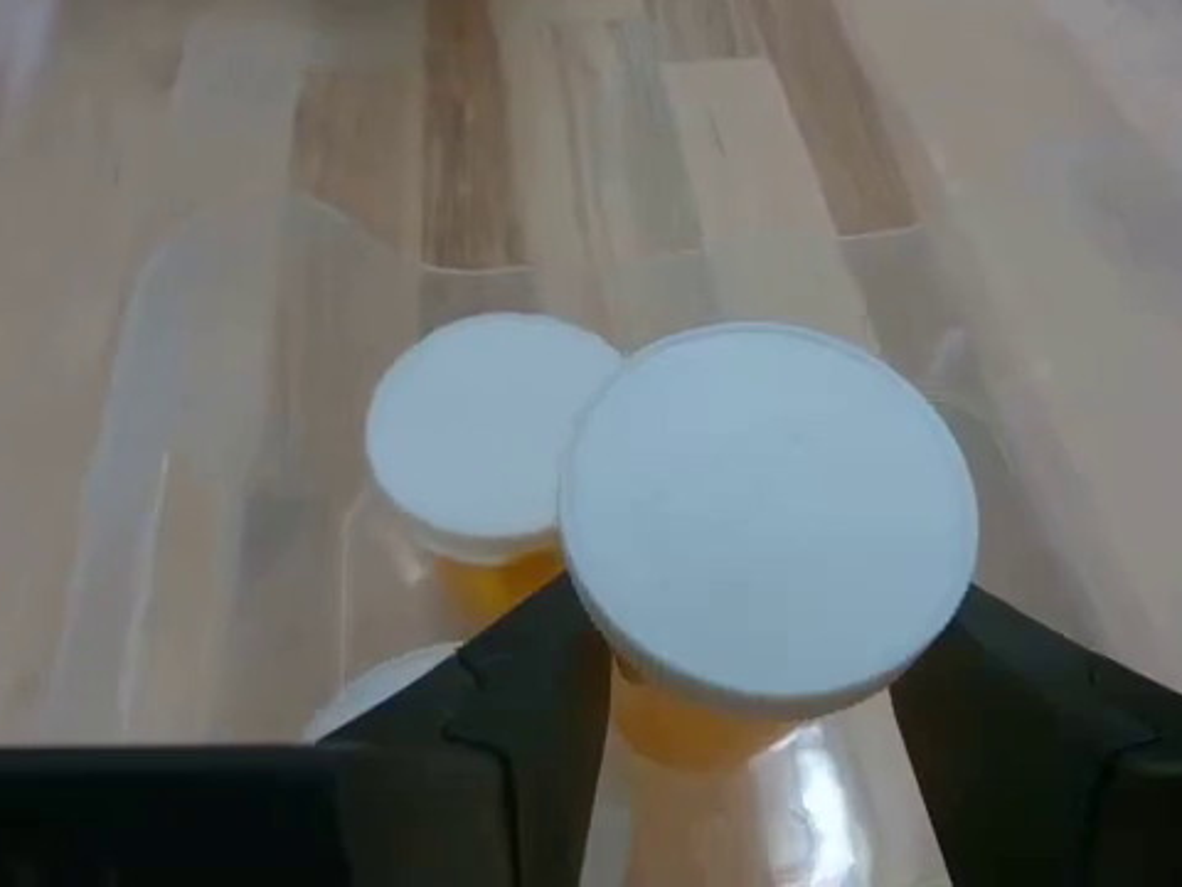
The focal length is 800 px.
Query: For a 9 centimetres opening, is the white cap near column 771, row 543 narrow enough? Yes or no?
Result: yes
